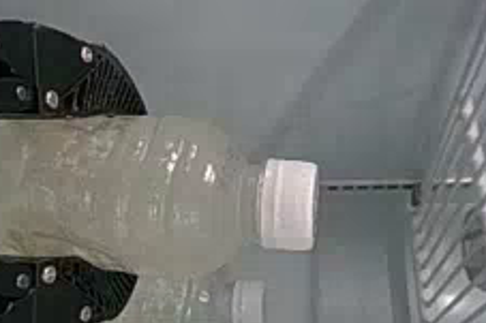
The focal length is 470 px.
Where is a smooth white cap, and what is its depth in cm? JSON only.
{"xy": [290, 193], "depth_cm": 14.9}
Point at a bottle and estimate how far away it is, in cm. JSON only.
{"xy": [131, 191], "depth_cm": 13.8}
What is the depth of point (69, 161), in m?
0.139
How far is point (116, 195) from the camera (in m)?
0.137
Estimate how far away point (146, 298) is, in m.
0.257
